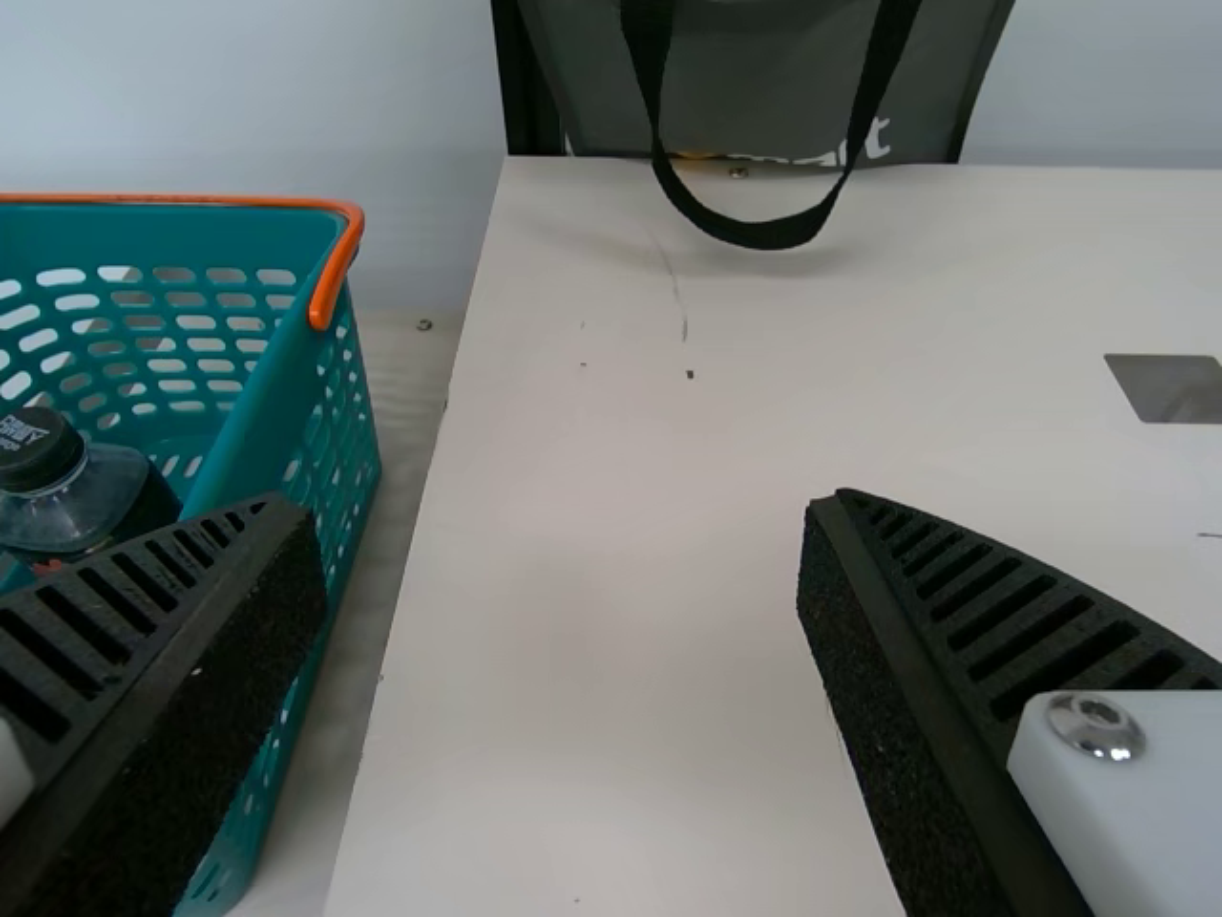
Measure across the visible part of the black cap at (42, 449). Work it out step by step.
Actual size ≈ 3.9 cm
Edge pixels: (42, 407), (42, 488)
Size in the image = 488 − 407 = 81 px
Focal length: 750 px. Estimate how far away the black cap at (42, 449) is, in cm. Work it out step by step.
Depth = focal length × actual size / size in the image = 750 × 3.9 / 81 = 36.1 cm
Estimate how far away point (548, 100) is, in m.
0.518
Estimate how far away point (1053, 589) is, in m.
0.088
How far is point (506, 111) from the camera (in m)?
0.528
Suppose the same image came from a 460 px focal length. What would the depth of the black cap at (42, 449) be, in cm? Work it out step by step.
Depth = focal length × actual size / size in the image = 460 × 3.9 / 81 = 22.1 cm
